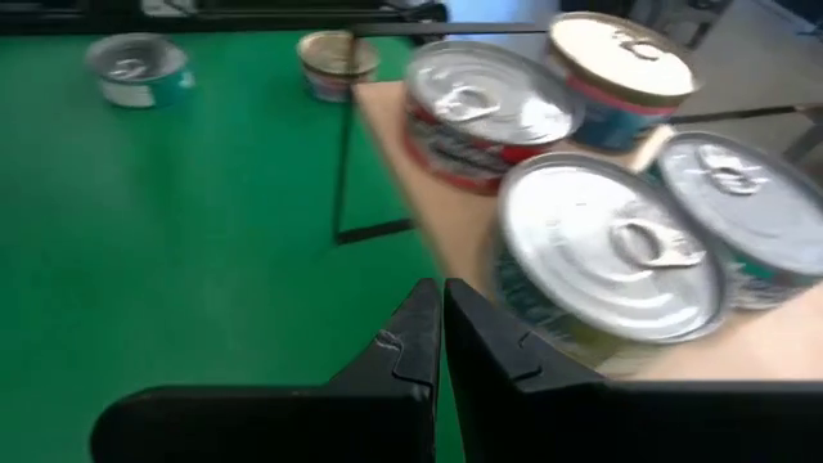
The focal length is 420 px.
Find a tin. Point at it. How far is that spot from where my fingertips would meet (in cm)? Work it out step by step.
Where the fingertips would meet: at (450, 300), depth ≈ 10.9 cm
Tin: at (610, 269), depth ≈ 14.1 cm
Forward = object depth − fingertip depth = 14.1 − 10.9 = 3.2 cm
Right of the fingertips ≈ 5.7 cm
Down from the fingertips ≈ -0.5 cm
Distance = √(forward² + right² + down²) = √(3.2² + 5.7² + (-0.5)²) = 6.6 cm
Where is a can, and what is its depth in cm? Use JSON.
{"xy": [135, 62], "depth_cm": 40.0}
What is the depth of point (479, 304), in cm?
8.8
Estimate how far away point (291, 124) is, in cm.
43.2
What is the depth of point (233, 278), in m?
0.310
